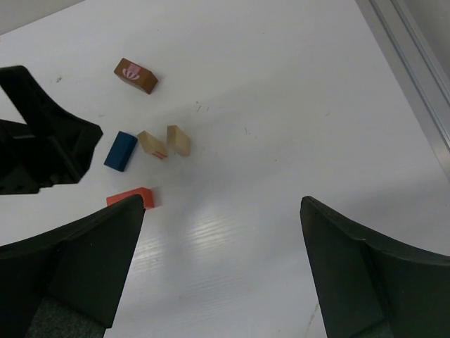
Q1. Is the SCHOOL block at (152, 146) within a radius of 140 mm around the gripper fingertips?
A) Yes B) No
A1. B

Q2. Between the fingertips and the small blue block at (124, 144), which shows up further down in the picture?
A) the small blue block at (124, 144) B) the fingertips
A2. B

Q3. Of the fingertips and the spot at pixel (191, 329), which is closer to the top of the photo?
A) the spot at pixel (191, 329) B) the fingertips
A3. B

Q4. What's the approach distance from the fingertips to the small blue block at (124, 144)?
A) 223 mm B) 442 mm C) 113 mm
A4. A

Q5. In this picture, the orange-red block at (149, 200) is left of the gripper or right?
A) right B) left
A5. B

